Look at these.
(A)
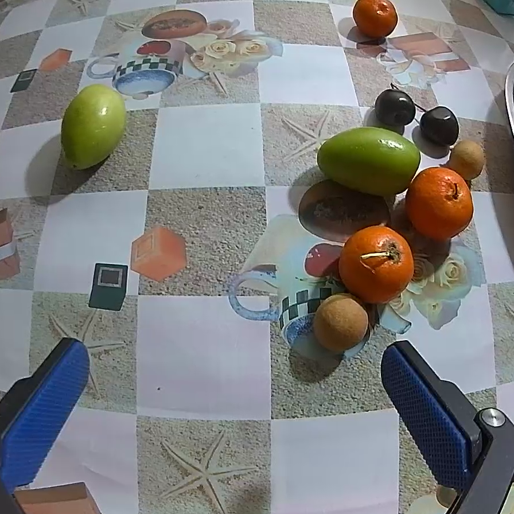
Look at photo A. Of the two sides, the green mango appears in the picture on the right.
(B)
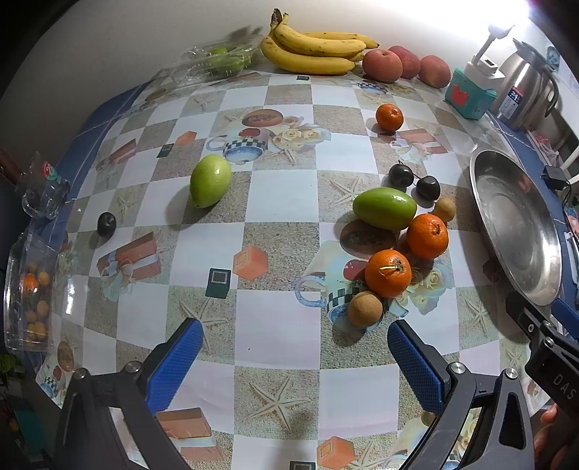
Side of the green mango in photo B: right.
